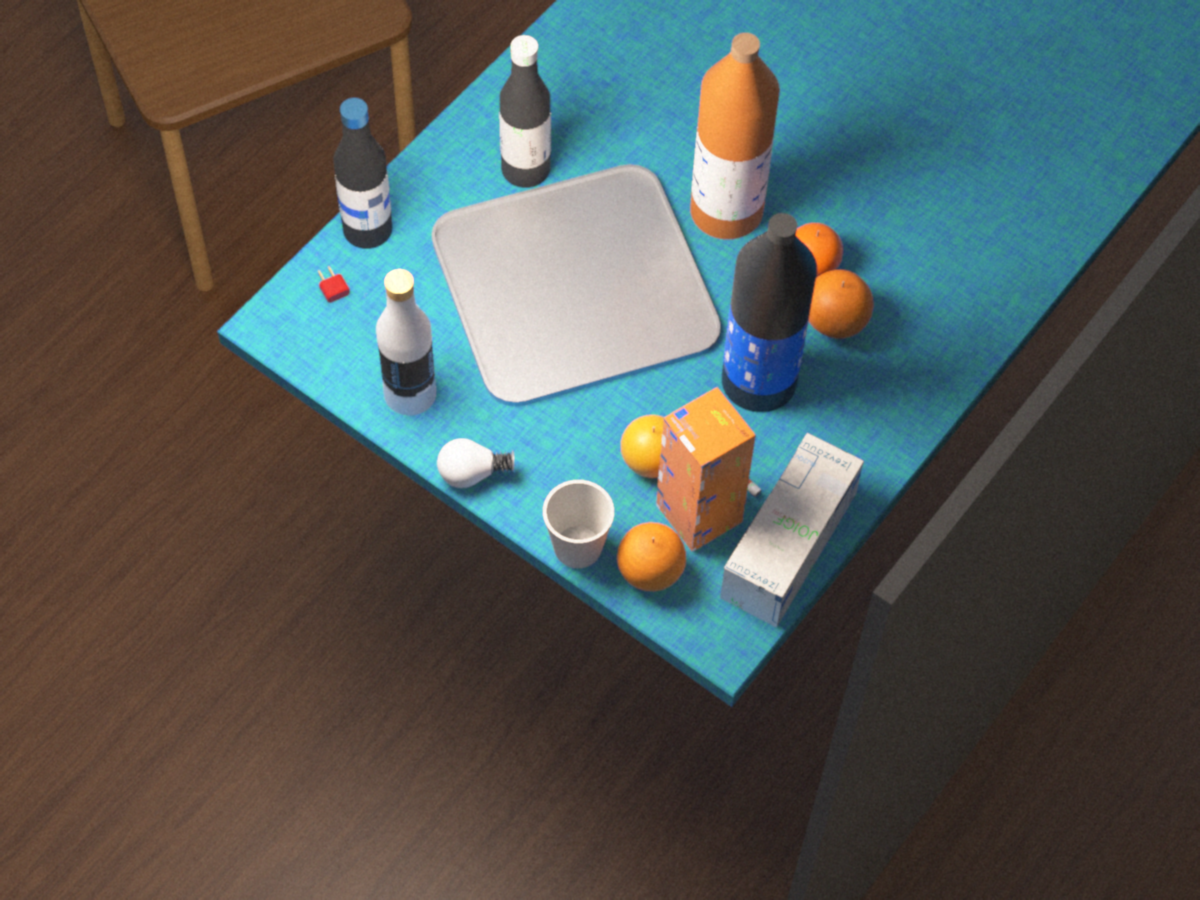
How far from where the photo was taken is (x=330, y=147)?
13.090 ft

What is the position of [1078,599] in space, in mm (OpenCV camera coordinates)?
(721, 225, 3507)

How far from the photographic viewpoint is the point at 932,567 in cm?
215.0

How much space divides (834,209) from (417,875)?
118.8 centimetres

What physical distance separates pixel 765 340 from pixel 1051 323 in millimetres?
1427

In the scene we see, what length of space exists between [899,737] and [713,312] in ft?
1.759

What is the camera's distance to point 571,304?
107.63 inches

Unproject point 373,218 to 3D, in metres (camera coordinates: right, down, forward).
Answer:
(-0.265, -0.270, 2.719)

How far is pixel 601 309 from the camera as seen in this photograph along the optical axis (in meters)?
2.731

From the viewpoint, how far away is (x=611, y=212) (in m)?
2.800

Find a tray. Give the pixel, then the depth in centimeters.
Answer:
(574,285), 274.7 centimeters

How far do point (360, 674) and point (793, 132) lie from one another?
114.1cm

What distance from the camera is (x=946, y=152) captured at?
2.858 metres

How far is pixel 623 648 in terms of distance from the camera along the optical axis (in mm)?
3538

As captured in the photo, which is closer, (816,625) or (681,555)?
(681,555)

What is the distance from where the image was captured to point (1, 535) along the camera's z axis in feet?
11.848

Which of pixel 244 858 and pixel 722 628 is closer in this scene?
pixel 722 628

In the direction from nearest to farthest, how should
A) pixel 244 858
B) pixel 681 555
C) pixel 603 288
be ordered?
pixel 681 555 → pixel 603 288 → pixel 244 858
